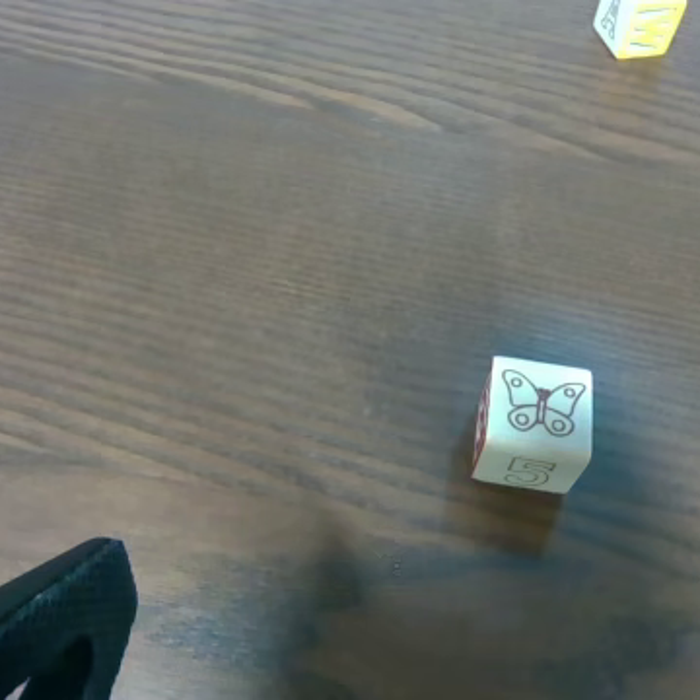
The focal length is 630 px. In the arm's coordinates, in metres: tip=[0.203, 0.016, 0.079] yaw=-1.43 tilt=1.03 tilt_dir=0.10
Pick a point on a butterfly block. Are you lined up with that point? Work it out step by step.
Butterfly block: at (531, 422)
Going straight down, the gripper lands at: (388, 656)
Gap right in the picture ≈ 0.037 m
Gap up in the picture ≈ 0.056 m
Picture right, in the arm's axes = (cos(yaw), sin(yaw)) = (cos(-1.43), sin(-1.43)) = (0.140, -0.990)
Picture up, in the arm's axes = (-sin(yaw), cos(yaw)) = (0.990, 0.140)
Move = gap right · picture right + gap up · picture up = 0.037 · (0.140, -0.990) + 0.056 · (0.990, 0.140) = (0.061, -0.029) m
Goal = tip + move = (0.203, 0.016) + (0.061, -0.029) = (0.264, -0.013) m
Length of the move = √(0.061² + (-0.029)²) = 0.068 m
Lined up (within 0.02 m)? 0.068 ≥ 0.02, so no
